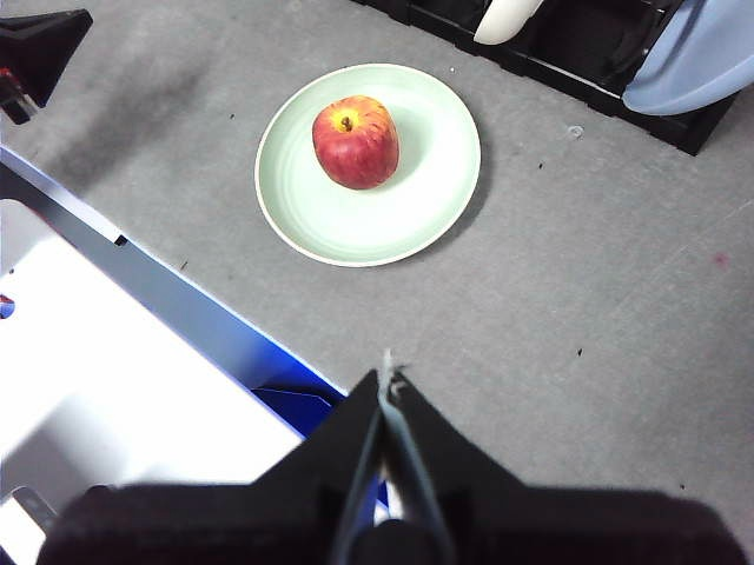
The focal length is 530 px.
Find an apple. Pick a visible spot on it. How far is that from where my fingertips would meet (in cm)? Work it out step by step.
Where the fingertips would meet: pixel (385, 383), depth ≈ 13.4 cm
Apple: pixel (356, 143), depth ≈ 41.7 cm
Ahead = object depth - fingertip depth = 41.7 - 13.4 = 28.3 cm
Right of the fingertips ≈ -2.3 cm
Down from the fingertips ≈ -13.4 cm
Straight-line distance = sqrt(ahead^2 + right^2 + down^2) = sqrt(28.3^2 + (-2.3)^2 + (-13.4)^2) = 31.4 cm
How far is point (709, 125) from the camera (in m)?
0.42
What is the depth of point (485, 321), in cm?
42.9
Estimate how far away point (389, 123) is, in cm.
43.1
